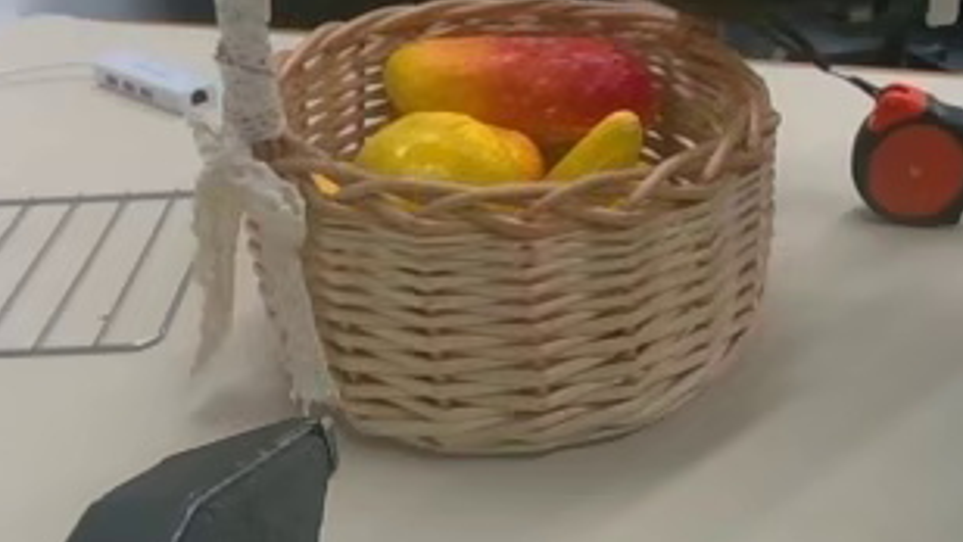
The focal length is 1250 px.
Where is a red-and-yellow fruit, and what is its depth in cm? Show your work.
Pixel: (546, 88)
Opposite edges: (386, 88), (660, 102)
Apparent span = sqrt((660 - 386)**2 + (102 - 88)**2) = 274 px
Real span ~ 11.2 cm
Depth = focal length * real span / apparent span = 1250 * 11.2 / 274 = 51.1 cm
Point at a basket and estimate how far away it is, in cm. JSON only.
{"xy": [506, 316], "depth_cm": 39.0}
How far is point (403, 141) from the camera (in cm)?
44.5
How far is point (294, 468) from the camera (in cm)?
9.3
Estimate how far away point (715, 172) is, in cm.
39.8
